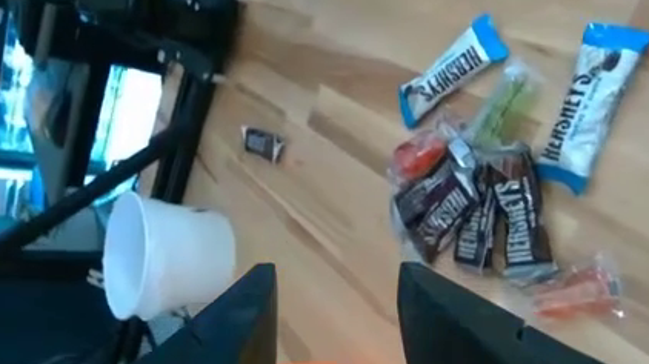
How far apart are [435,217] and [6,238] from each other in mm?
549

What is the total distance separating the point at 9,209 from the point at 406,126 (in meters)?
3.368

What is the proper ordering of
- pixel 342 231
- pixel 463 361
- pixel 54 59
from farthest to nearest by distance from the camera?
pixel 54 59 > pixel 342 231 > pixel 463 361

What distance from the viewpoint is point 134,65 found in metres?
1.088

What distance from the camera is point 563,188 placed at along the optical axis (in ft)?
1.008

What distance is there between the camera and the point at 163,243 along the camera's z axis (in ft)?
1.697

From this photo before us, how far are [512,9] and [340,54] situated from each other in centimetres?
17.6

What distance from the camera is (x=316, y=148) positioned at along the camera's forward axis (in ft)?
1.626

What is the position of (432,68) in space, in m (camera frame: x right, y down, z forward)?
(0.079, -0.084, 0.375)

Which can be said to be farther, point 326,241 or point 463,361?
point 326,241

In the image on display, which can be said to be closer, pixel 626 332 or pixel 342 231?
pixel 626 332

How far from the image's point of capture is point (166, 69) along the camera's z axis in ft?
2.703

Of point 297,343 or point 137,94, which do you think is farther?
point 137,94

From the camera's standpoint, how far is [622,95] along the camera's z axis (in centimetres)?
28.7

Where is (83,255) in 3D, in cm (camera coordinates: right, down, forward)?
(-33.8, 10.4, 67.6)

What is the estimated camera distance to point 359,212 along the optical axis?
440mm

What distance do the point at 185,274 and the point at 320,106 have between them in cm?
23.5

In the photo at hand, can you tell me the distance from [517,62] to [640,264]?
14.7 centimetres

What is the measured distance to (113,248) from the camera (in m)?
0.595

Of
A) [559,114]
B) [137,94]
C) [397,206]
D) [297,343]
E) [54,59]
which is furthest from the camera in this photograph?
[137,94]

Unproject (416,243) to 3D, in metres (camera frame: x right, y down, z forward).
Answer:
(0.068, 0.046, 0.376)

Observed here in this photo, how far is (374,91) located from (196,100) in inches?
12.94

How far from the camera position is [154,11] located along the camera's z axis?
584 mm
